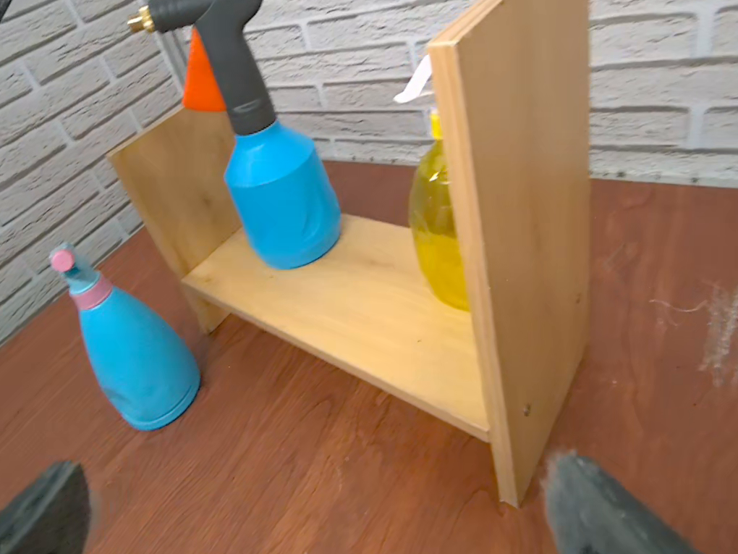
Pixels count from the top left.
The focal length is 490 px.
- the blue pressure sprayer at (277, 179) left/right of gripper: left
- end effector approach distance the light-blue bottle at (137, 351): 27.8 centimetres
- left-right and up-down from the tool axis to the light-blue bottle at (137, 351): 17.1 centimetres left, 21.6 centimetres down
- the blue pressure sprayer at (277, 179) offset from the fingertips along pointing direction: 33.6 centimetres
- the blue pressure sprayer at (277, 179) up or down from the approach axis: down
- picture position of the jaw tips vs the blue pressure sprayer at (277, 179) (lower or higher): lower
